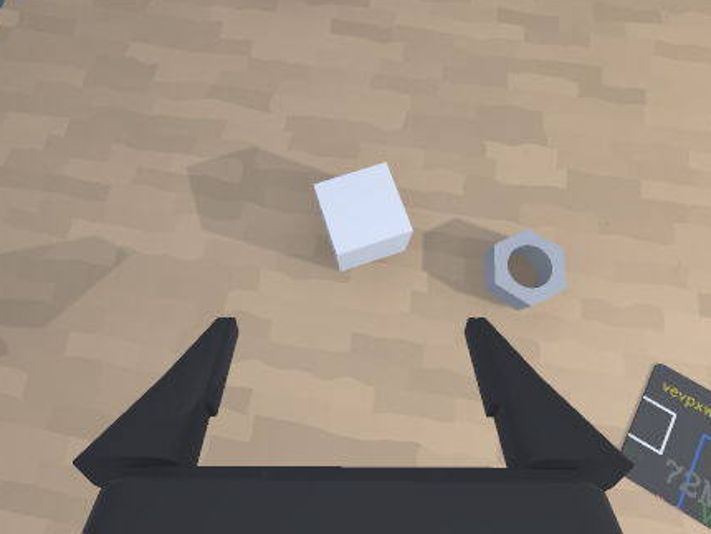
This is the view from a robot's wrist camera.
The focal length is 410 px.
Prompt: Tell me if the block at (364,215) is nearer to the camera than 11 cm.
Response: no

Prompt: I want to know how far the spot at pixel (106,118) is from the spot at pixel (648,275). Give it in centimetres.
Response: 30.4 cm

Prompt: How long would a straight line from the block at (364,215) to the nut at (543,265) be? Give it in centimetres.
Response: 9.2 cm

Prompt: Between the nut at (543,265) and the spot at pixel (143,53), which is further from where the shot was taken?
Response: the spot at pixel (143,53)

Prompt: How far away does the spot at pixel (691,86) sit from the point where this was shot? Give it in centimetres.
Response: 23.2 cm

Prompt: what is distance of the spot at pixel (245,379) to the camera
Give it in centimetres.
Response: 19.8 cm

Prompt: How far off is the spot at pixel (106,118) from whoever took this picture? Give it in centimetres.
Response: 22.9 cm

